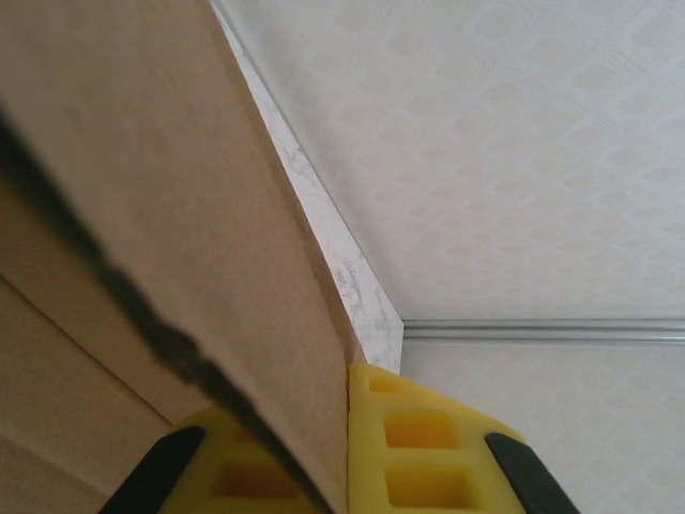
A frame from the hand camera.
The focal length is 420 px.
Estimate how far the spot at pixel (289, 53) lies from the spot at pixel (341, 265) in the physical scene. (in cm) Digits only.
24
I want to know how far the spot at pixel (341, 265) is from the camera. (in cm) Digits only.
51
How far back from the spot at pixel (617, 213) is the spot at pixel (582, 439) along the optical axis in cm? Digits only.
17
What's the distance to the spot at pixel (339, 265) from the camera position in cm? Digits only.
51
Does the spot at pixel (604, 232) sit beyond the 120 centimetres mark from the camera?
no
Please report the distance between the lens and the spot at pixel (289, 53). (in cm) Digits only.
37
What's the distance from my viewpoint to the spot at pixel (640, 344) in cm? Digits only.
68
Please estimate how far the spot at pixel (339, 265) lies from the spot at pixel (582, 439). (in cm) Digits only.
48
